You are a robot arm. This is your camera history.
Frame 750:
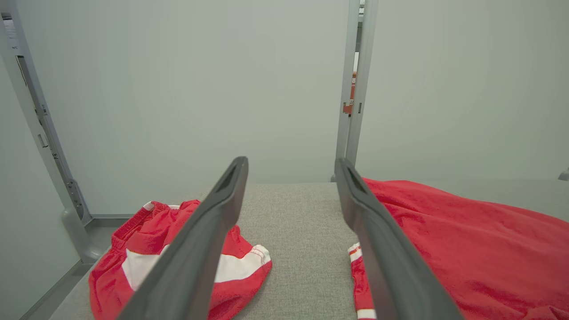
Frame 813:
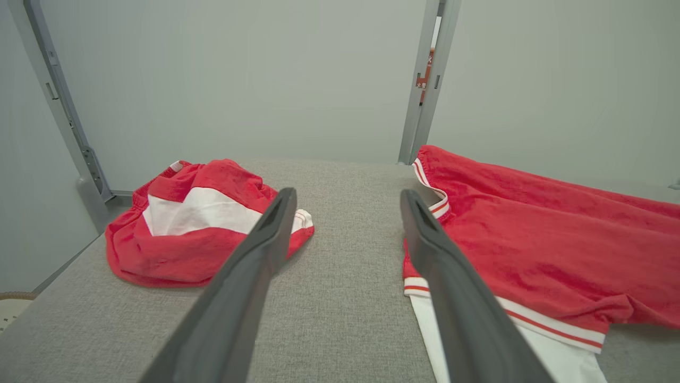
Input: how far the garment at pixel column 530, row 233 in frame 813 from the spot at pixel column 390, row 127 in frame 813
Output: Roughly 533mm.
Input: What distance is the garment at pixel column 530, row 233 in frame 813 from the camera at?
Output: I'd say 264mm.
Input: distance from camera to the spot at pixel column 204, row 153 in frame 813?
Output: 785mm or so.
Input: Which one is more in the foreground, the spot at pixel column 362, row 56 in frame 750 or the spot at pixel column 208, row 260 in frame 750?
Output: That would be the spot at pixel column 208, row 260 in frame 750.
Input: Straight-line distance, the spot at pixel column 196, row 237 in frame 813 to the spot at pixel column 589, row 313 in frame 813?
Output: Close to 334mm.
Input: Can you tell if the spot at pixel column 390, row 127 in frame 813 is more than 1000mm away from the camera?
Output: No
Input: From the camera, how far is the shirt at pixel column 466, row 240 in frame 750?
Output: Approximately 262mm.
